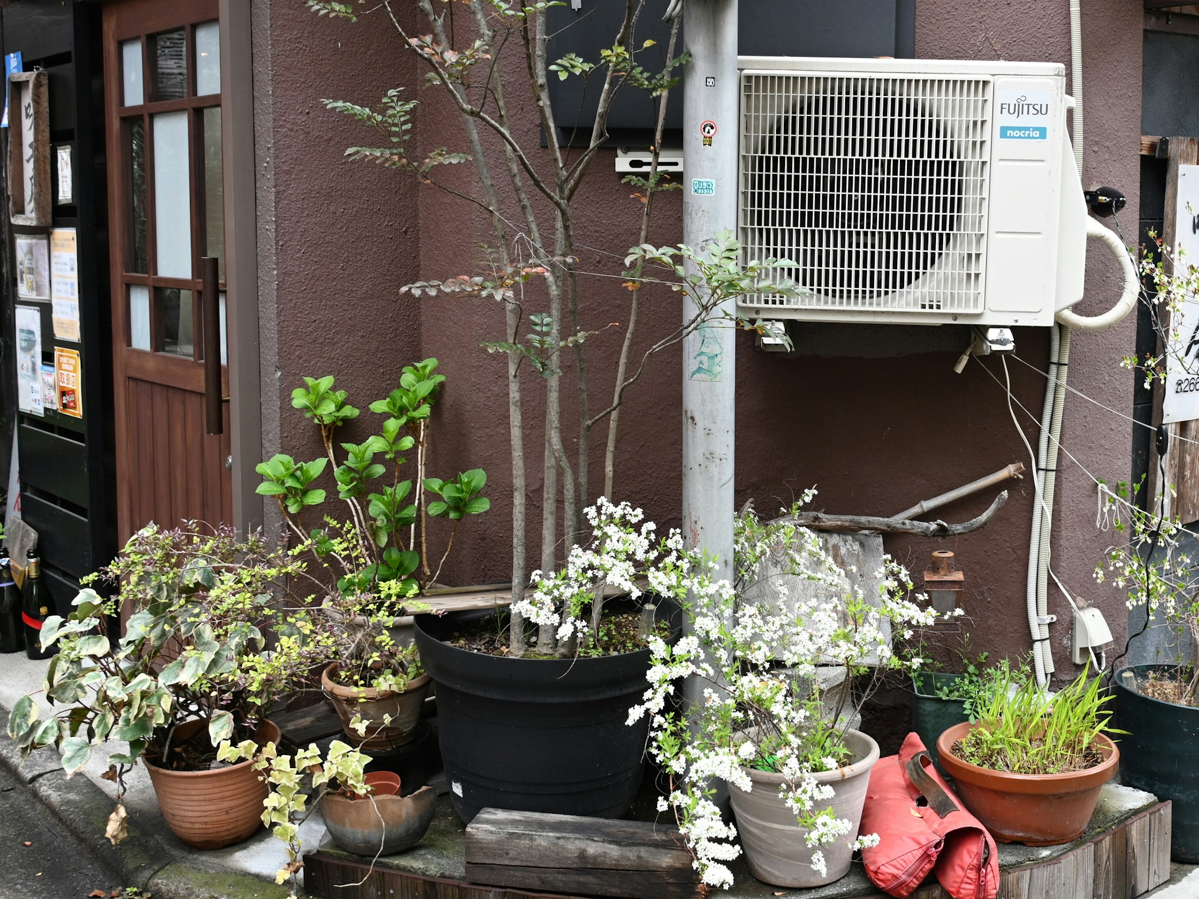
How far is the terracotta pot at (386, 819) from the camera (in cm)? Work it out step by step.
Endpoints: (319, 808), (435, 808)
True span ≈ 33.5 cm
Span in pixels = 435 - 319 = 116 px
Focal length ≈ 1410 px
Distance = focal length × true span / span in pixels = 1410 × 33.5 / 116 = 407.2 cm
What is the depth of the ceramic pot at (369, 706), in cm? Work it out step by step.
Endpoints: (321, 685), (430, 685)
True span ≈ 33.3 cm
Span in pixels = 430 - 321 = 109 px
Distance = focal length × true span / span in pixels = 1410 × 33.3 / 109 = 430.8 cm
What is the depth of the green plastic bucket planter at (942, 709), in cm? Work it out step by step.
Endpoints: (932, 671), (932, 750)
True span ≈ 26.0 cm
Span in pixels = 750 - 671 = 79 px
Distance = focal length × true span / span in pixels = 1410 × 26.0 / 79 = 464.1 cm
